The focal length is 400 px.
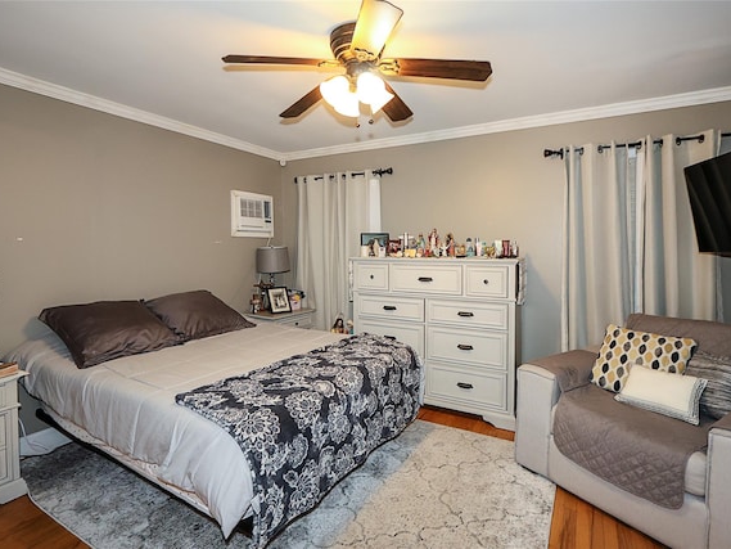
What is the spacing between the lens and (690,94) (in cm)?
284

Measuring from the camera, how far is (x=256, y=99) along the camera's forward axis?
2.96 meters

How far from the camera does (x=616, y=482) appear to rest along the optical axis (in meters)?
1.96

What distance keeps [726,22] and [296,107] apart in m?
2.20

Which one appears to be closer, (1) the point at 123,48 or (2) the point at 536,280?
(1) the point at 123,48

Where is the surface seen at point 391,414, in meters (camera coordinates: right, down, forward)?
(0.16, 0.88, 2.49)

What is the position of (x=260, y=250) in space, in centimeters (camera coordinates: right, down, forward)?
(-112, -26, 422)

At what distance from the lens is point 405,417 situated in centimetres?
266

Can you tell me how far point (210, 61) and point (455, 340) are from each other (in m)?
2.65

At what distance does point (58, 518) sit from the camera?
204cm

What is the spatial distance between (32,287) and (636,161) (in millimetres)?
4441

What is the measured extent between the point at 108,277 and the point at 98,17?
6.06 feet

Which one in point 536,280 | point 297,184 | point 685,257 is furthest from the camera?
point 297,184

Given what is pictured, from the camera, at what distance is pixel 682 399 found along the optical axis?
6.75ft

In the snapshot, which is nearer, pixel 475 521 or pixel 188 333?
pixel 475 521

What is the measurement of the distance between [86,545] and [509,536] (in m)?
2.01

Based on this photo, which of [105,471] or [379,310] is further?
[379,310]

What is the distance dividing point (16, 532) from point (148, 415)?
37.2 inches

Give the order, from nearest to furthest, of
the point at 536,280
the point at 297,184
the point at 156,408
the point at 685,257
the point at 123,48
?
the point at 156,408, the point at 123,48, the point at 685,257, the point at 536,280, the point at 297,184

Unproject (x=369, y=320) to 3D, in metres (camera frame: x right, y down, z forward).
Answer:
(0.04, 0.44, 3.73)

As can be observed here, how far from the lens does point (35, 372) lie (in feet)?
7.97

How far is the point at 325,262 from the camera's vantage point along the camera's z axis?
440cm

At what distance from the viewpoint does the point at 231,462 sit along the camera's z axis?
5.01ft
